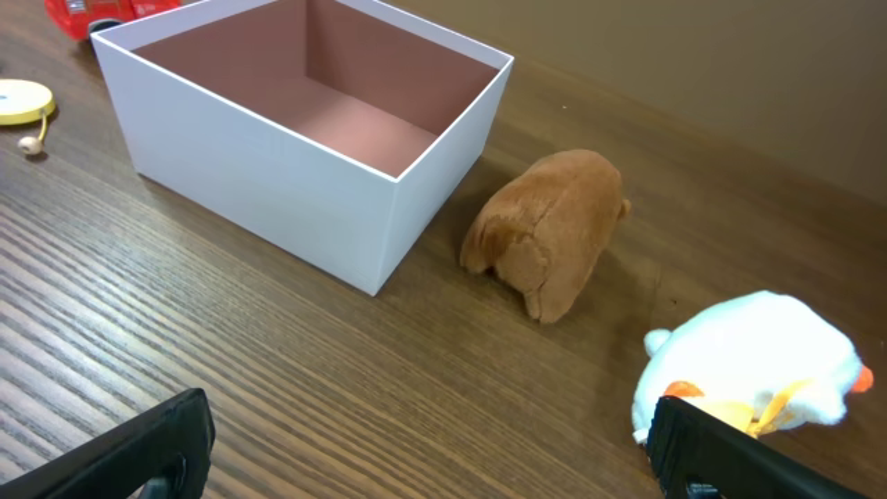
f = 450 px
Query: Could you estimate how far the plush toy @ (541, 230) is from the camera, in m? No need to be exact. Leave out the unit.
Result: 0.25
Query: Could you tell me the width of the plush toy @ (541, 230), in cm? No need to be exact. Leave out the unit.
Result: 7
